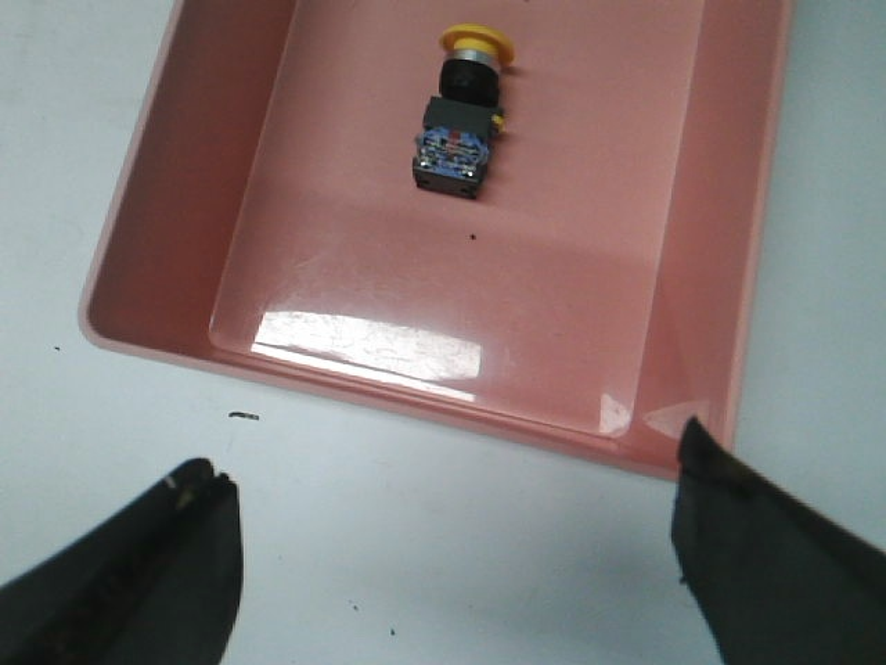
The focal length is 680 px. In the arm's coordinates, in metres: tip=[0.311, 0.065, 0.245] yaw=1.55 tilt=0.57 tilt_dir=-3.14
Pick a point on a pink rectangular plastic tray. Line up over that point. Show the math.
Pink rectangular plastic tray: pixel (564, 311)
Going straight down, the gripper lands at: (461, 476)
Gap right in the picture ~ 0.054 m
Gap up in the picture ~ 0.081 m
Picture right, in the arm's axes = (cos(yaw), sin(yaw)) = (cos(1.55), sin(1.55)) = (0.021, 1.000)
Picture up, in the arm's axes = (-sin(yaw), cos(yaw)) = (-1.000, 0.021)
Move = gap right * picture right + gap up * picture up = 0.054 * (0.021, 1.000) + 0.081 * (-1.000, 0.021) = (-0.080, 0.056) m
Target = tip + move = (0.311, 0.065) + (-0.080, 0.056) = (0.231, 0.121) m
Distance to move = sqrt((-0.080)**2 + 0.056**2) = 0.098 m
Lined up already (within 0.02 m)? 0.098 >= 0.02, so no
